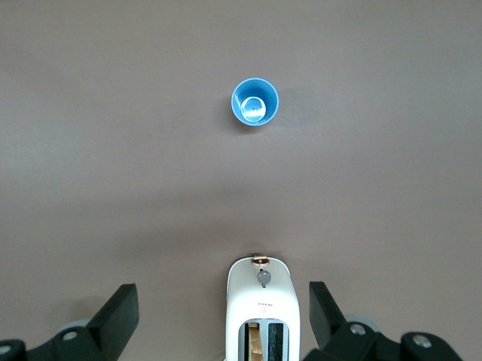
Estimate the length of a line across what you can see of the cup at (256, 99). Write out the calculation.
Real size ≈ 9.5 cm
Edges: (238, 119), (271, 85)
Size in the image = √((271 - 238)² + (119 - 85)²) = 47 px
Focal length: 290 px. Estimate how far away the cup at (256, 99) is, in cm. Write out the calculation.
Distance = focal length · real size / size in the image = 290 · 9.5 / 47 = 58.6 cm
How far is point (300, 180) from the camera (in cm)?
63.2
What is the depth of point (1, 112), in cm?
62.2
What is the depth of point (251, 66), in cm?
60.2
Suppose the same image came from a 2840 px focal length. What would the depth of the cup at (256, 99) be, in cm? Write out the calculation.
Distance = focal length · real size / size in the image = 2840 · 9.5 / 47 = 574.0 cm
